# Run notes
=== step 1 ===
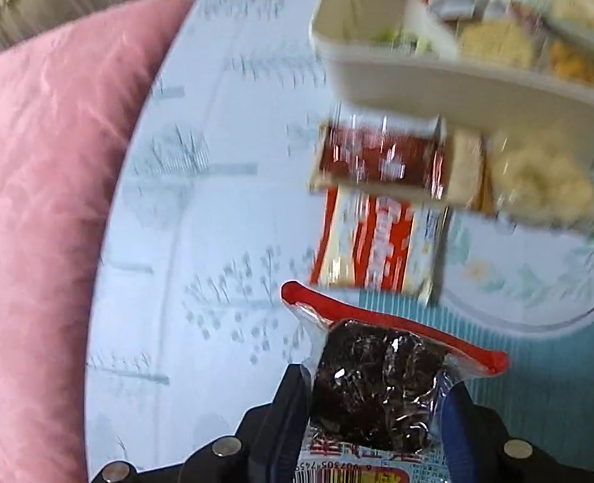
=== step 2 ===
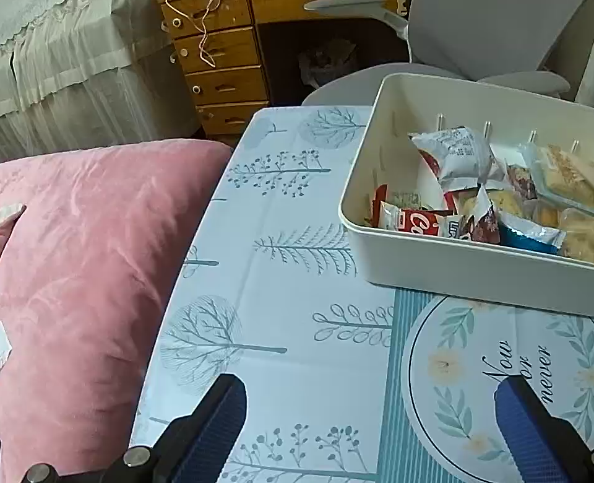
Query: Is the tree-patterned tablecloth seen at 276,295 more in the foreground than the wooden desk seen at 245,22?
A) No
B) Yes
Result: B
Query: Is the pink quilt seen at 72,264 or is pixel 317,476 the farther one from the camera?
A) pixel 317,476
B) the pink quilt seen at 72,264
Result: B
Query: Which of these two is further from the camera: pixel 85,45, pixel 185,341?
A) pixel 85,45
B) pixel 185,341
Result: A
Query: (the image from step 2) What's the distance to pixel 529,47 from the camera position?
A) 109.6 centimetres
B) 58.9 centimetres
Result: B
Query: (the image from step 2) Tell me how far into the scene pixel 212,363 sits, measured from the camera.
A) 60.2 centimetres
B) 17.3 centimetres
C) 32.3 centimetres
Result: C
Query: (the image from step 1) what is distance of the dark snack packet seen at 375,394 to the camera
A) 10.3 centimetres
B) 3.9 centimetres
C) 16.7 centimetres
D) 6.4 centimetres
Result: A
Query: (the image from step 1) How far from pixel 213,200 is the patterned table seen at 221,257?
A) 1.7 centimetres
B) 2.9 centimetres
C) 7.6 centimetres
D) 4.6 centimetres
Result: D
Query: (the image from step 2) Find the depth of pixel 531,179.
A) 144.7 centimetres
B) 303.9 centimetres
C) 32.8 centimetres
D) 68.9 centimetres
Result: C
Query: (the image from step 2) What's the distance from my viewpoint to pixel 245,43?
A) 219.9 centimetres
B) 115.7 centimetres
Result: B
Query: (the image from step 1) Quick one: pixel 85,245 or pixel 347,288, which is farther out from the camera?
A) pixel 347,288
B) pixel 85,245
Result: B
